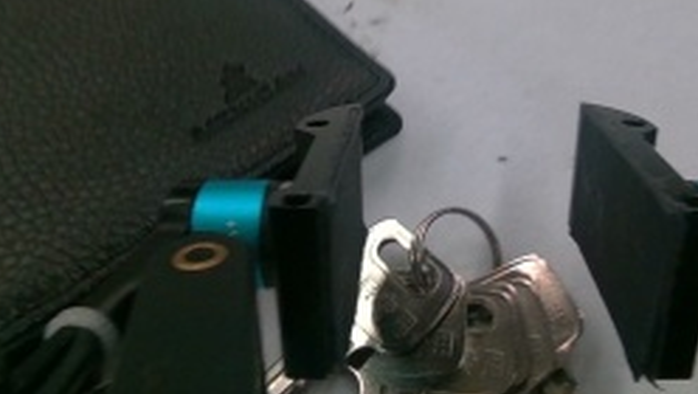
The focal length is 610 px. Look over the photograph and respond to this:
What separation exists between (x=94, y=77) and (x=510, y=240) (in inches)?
3.69

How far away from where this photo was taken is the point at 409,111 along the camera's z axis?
0.475 feet

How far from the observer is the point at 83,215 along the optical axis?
116 mm

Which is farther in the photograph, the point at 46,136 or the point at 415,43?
the point at 415,43

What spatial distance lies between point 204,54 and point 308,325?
2.95 inches

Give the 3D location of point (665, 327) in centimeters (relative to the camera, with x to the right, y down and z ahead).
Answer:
(4.0, 1.7, 7.5)

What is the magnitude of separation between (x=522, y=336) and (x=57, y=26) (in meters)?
0.119

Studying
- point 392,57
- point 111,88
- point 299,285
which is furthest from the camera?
point 392,57

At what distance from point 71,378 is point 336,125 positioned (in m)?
0.050

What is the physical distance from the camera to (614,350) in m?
0.114

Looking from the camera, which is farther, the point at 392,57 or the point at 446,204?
the point at 392,57

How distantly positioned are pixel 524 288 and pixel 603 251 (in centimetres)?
2.6

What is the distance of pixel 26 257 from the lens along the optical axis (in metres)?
0.113

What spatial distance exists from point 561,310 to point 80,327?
82mm

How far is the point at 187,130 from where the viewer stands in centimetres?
12.4

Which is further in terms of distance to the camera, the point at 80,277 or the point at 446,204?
the point at 446,204

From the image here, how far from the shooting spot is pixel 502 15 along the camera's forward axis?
159mm

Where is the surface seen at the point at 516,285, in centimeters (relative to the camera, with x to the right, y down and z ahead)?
(3.2, 1.7, 11.7)

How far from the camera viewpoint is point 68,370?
6.6 cm

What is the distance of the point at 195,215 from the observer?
0.082 m

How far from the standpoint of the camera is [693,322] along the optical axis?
0.243 ft

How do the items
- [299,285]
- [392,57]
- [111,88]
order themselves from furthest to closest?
1. [392,57]
2. [111,88]
3. [299,285]

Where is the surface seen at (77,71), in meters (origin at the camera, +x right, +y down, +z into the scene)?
(-0.057, -0.027, 0.133)
